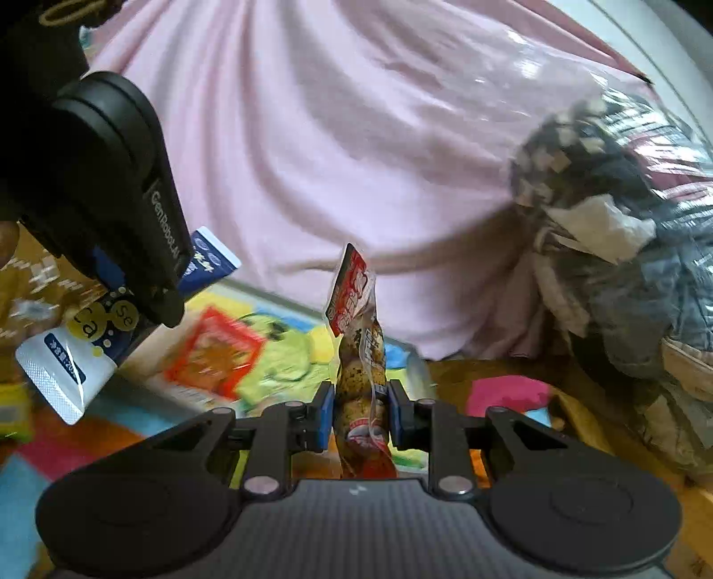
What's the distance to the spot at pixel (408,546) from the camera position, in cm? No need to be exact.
4 centimetres
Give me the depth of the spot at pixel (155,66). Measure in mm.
359 millimetres
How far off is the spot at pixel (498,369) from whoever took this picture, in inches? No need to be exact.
16 inches
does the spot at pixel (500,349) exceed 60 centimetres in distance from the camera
no
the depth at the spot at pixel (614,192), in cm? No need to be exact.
24 centimetres
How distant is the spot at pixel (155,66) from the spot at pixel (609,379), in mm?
811 millimetres
